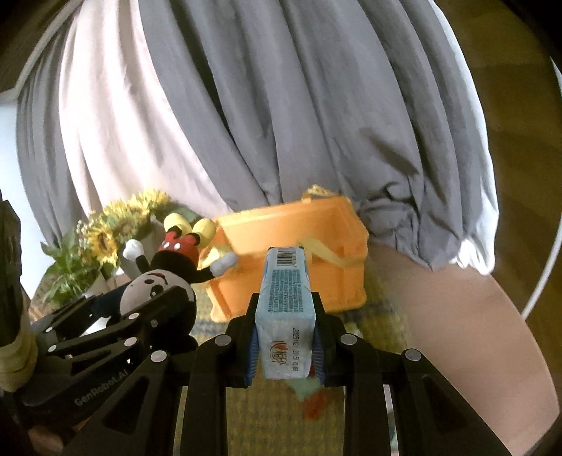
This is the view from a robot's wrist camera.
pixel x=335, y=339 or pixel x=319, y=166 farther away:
Pixel x=319, y=166
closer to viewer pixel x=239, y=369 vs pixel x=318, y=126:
Pixel x=239, y=369
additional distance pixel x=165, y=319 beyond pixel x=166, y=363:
49 mm
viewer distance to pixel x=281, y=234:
475 mm
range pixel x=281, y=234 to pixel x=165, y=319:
379 mm
